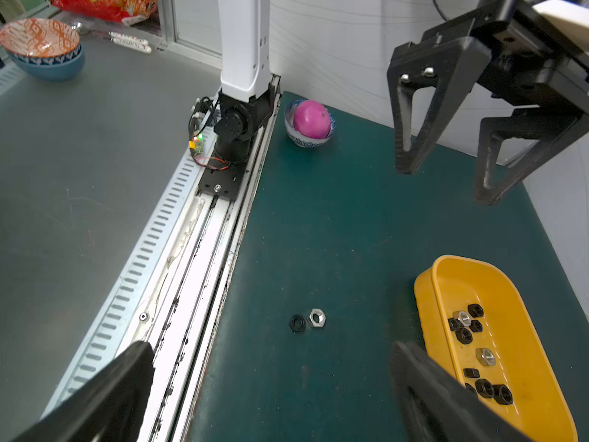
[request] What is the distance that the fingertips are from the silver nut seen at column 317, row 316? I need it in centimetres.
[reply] 32 centimeters
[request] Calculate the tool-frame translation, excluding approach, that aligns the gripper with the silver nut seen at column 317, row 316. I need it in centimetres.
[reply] right by 8 centimeters, then down by 22 centimeters
